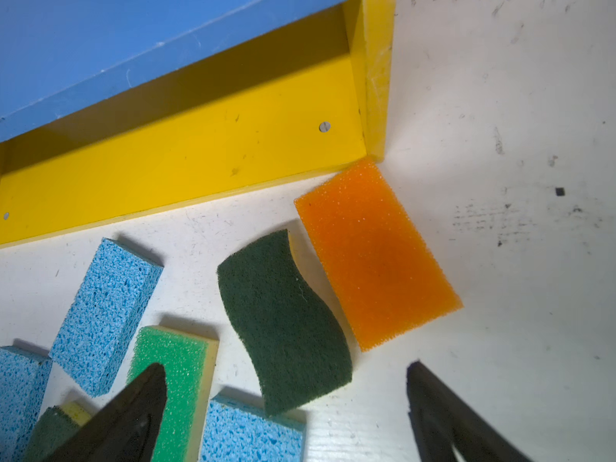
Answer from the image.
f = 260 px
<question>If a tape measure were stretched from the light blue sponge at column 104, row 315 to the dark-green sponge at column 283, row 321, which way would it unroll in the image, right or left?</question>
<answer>Right</answer>
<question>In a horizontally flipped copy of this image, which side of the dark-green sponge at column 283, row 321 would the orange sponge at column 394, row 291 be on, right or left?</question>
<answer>Left</answer>
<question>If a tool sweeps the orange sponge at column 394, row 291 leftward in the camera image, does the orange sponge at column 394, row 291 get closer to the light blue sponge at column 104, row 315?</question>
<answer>Yes</answer>
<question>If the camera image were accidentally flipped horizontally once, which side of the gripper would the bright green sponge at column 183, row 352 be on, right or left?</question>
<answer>Right</answer>
